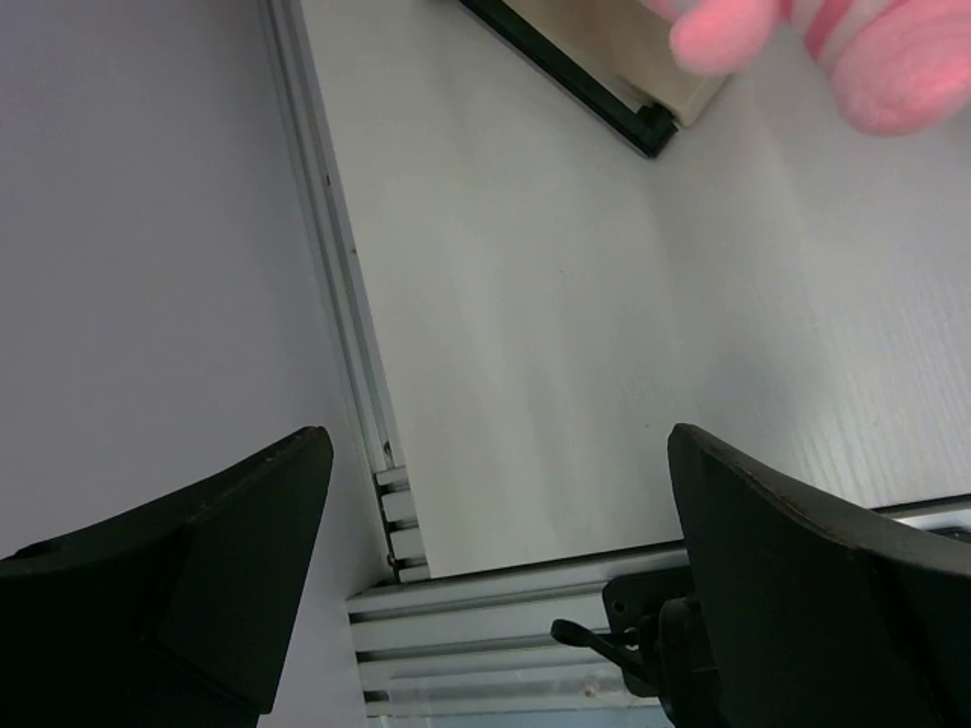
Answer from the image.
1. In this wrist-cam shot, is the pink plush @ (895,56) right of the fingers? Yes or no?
yes
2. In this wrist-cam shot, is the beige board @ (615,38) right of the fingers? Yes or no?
yes
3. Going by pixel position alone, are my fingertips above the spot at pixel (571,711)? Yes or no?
yes
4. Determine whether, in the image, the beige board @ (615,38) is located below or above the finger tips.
above
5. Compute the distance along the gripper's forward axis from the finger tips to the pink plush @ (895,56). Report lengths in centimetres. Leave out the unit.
9.4
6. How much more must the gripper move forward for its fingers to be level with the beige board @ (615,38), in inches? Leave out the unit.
11.7
